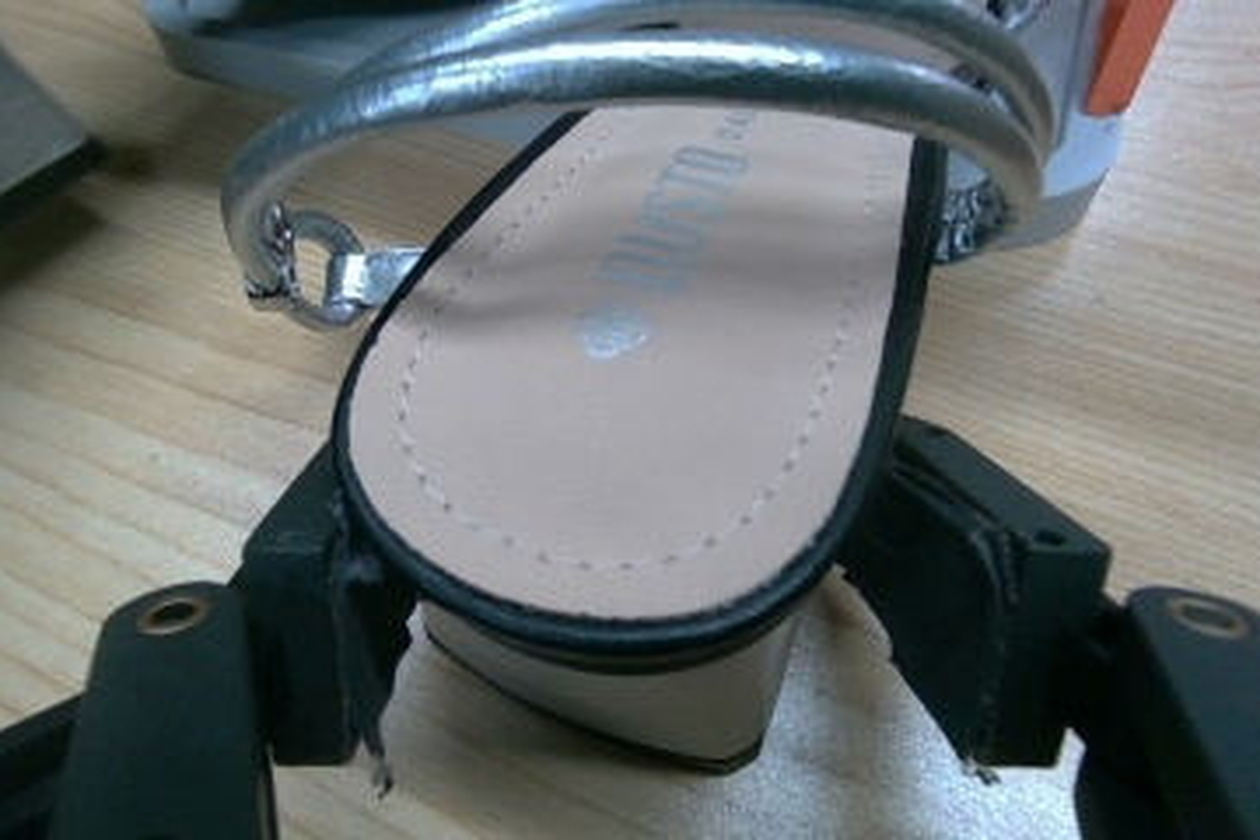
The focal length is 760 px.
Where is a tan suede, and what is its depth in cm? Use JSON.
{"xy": [603, 470], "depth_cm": 6.0}
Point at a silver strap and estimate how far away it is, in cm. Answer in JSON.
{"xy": [516, 57], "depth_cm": 5.3}
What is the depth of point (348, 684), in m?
0.06
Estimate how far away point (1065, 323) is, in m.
0.13
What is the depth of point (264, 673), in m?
0.06
